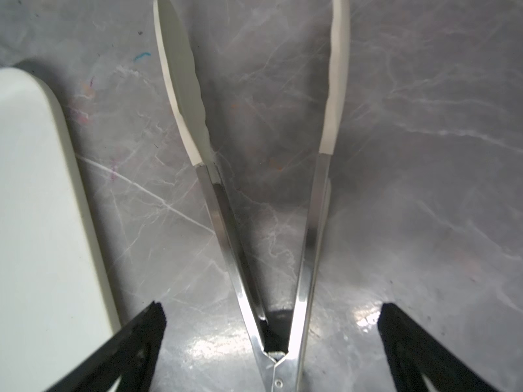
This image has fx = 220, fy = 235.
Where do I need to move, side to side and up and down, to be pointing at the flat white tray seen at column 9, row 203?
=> 198 millimeters left / 3 millimeters up
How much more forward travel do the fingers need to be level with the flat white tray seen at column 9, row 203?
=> 86 millimeters
